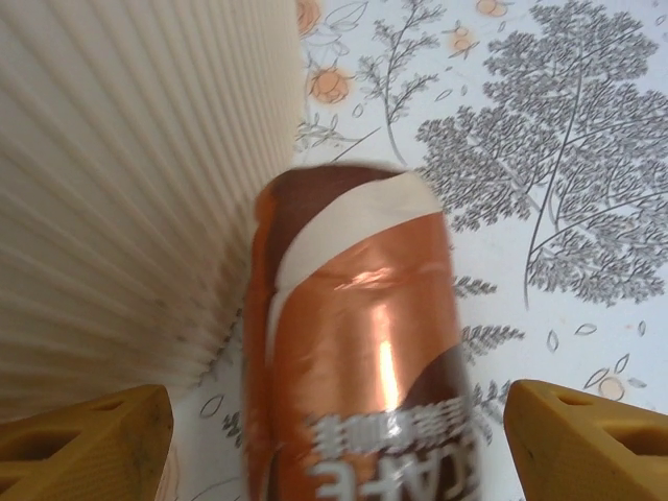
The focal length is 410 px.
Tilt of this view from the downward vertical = 24°
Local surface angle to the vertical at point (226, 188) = 1°
